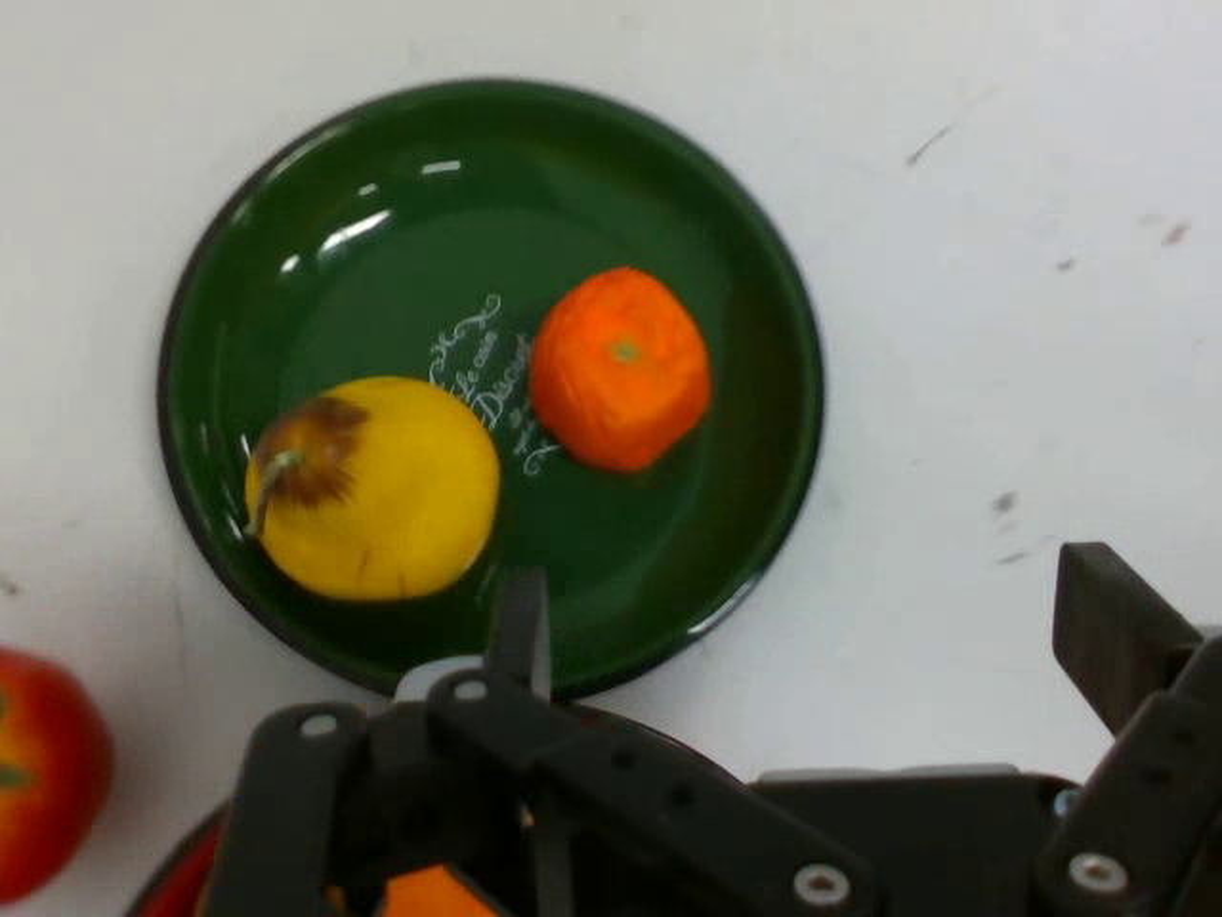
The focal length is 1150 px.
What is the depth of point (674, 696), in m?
0.394
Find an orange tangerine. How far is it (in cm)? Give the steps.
Pixel: (619, 369)
Opposite edges: (554, 306), (684, 436)
Apparent span = sqrt((684 - 554)^2 + (436 - 306)^2) = 184 px
True span ≈ 6.1 cm
Distance from the camera = focal length * true span / apparent span = 1150 * 6.1 / 184 = 38.1 cm
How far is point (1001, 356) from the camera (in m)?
0.435
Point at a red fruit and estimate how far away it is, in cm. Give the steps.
Pixel: (41, 774)
Opposite edges: (56, 665), (56, 874)
Apparent span = 874 - 665 = 209 px
True span ≈ 6.3 cm
Distance from the camera = focal length * true span / apparent span = 1150 * 6.3 / 209 = 34.7 cm
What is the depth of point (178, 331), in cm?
39.3
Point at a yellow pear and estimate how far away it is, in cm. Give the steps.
Pixel: (371, 488)
Opposite edges: (372, 379), (372, 602)
Apparent span = 602 - 379 = 223 px
True span ≈ 6.9 cm
Distance from the camera = focal length * true span / apparent span = 1150 * 6.9 / 223 = 35.6 cm
